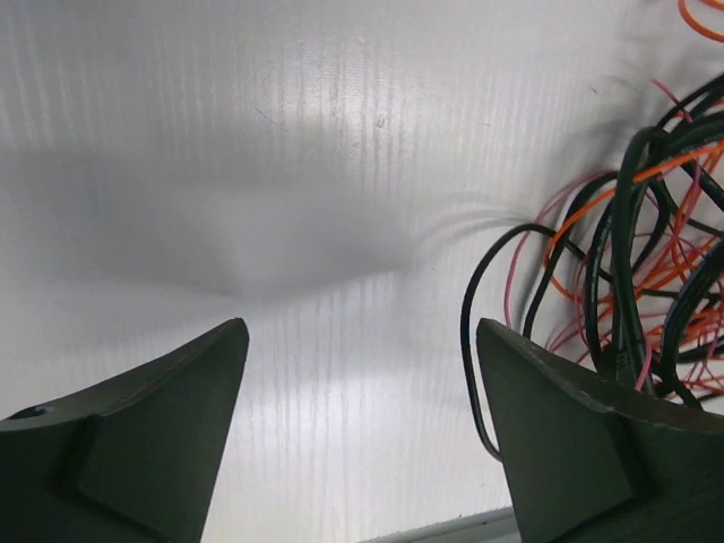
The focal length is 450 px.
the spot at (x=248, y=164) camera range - 14.4 cm
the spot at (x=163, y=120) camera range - 13.2 cm
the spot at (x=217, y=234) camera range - 15.0 cm
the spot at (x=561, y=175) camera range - 17.6 cm
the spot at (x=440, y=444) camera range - 21.9 cm
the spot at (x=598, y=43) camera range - 15.8 cm
